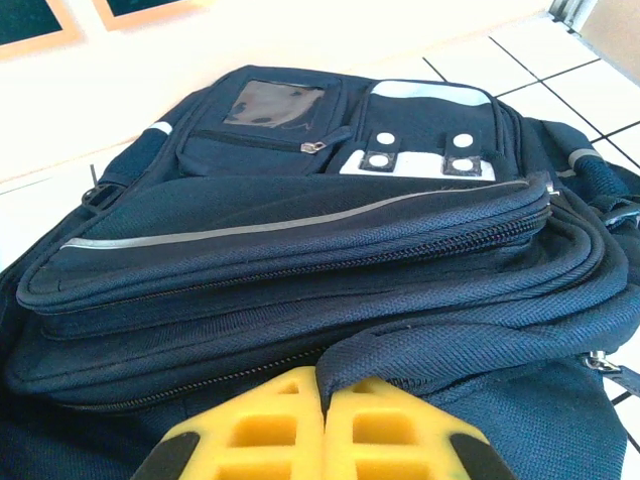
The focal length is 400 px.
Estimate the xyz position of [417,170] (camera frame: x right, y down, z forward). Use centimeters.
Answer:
(7.0, -5.0, 28.8)

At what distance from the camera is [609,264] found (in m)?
0.108

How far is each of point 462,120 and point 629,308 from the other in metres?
0.257

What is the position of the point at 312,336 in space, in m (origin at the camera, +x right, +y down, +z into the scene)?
(-0.002, 0.027, 0.110)

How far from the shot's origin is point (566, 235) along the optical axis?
120 millimetres

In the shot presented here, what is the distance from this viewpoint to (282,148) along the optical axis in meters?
0.320

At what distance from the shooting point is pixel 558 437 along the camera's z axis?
0.333ft

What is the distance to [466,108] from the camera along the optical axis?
343 millimetres

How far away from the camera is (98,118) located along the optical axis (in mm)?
402

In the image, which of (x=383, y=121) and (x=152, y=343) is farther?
(x=383, y=121)

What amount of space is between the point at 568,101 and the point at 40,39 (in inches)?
20.83

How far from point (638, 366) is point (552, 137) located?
186 millimetres

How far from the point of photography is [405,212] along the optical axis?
119mm

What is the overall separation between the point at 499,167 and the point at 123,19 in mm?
339

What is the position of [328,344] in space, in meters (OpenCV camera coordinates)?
(0.002, 0.029, 0.110)

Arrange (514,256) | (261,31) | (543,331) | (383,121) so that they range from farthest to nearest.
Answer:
(261,31)
(383,121)
(514,256)
(543,331)

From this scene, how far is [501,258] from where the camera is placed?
0.119 meters

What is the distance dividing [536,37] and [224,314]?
0.568 metres

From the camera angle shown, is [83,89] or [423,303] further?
[83,89]

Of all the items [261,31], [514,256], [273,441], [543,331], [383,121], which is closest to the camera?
[273,441]

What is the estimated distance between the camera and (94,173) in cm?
40.0

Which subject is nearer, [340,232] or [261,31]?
[340,232]
